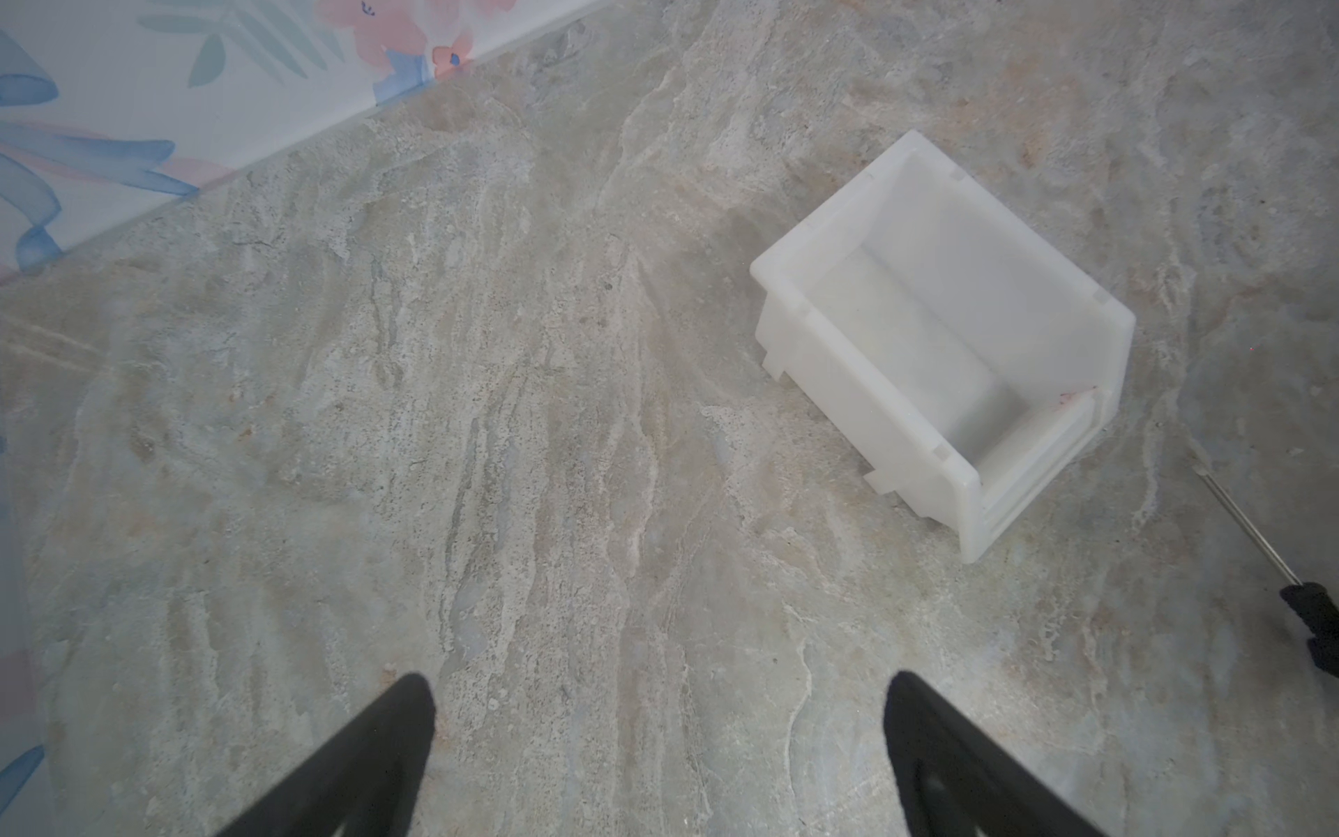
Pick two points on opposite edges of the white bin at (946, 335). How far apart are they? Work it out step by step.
Physical size ≈ 18.3 cm
Edge pixels: (808, 216), (1067, 462)
Apparent size = sqrt((1067 - 808)^2 + (462 - 216)^2) = 357 px
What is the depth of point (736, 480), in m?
0.284
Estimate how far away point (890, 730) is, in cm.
9.3
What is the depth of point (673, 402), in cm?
29.7
